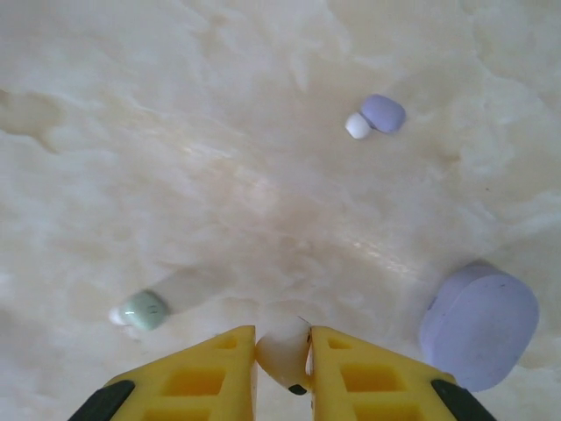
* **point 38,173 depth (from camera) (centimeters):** 18.4
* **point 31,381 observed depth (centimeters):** 19.6
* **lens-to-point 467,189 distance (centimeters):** 17.5
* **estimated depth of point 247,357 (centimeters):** 7.4
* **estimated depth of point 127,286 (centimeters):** 18.8
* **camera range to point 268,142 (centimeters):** 17.7
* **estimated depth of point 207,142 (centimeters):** 17.8
